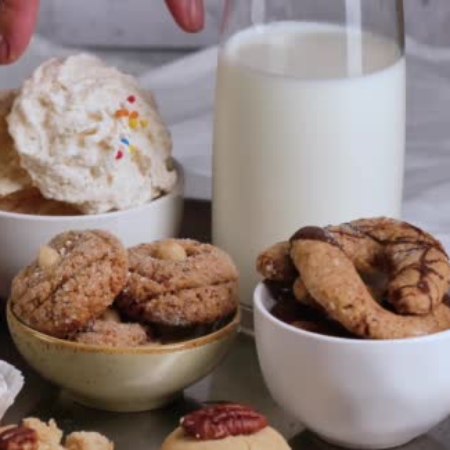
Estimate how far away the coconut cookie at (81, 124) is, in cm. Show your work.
Endpoints: (9, 133), (169, 133)
Physical span ~ 6.8 cm
Span in pixels = 169 - 9 = 160 px
Focal length ~ 2270 px
Depth = focal length * physical span / span in pixels = 2270 * 6.8 / 160 = 96.5 cm
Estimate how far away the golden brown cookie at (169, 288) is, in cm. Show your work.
Endpoints: (116, 300), (238, 300)
Physical span ~ 4.8 cm
Span in pixels = 238 - 116 = 122 px
Depth = focal length * physical span / span in pixels = 2270 * 4.8 / 122 = 89.3 cm
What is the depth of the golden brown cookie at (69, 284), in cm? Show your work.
Endpoints: (27, 325), (116, 237)
Physical span ~ 4.9 cm
Span in pixels = sqrt((116 - 27)**2 + (325 - 237)**2) = 125 px
Depth = focal length * physical span / span in pixels = 2270 * 4.9 / 125 = 89.0 cm
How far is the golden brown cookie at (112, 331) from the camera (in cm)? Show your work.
Endpoints: (74, 337), (149, 337)
Physical span ~ 2.9 cm
Span in pixels = 149 - 74 = 75 px
Depth = focal length * physical span / span in pixels = 2270 * 2.9 / 75 = 87.8 cm
